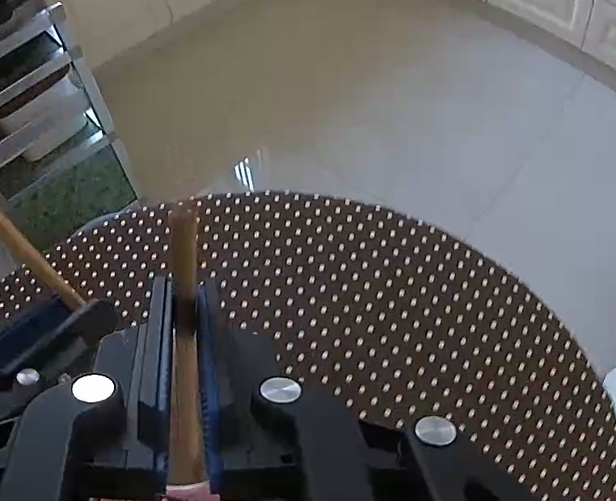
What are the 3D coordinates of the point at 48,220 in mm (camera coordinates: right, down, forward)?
(-531, -52, 926)

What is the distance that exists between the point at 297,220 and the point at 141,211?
130 millimetres

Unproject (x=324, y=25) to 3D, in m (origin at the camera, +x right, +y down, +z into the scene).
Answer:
(0.087, -0.780, 1.634)

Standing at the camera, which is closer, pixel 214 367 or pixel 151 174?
pixel 214 367

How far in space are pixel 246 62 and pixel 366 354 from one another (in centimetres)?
141.0

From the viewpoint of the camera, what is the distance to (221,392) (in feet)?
0.278

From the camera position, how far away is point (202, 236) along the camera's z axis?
38.0 centimetres

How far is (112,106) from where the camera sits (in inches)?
57.59

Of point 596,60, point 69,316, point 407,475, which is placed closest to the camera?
point 407,475

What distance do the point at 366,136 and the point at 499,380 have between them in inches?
43.77

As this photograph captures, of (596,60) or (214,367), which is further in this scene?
(596,60)

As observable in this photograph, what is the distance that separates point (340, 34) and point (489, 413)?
154.8cm

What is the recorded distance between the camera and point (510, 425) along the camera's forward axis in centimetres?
29.6

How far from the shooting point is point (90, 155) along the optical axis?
0.916 m

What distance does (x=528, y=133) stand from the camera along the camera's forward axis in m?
1.337

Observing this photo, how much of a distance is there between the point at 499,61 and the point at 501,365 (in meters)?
1.464

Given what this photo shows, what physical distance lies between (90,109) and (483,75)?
47.12 inches

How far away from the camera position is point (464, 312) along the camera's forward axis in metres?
0.339

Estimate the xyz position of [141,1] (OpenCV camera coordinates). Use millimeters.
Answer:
(-525, -824, 1428)

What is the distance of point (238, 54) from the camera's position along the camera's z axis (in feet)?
5.142

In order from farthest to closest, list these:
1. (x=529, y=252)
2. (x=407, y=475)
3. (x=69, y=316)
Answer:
(x=529, y=252), (x=69, y=316), (x=407, y=475)

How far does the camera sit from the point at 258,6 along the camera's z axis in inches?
68.06

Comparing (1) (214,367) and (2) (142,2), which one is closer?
(1) (214,367)
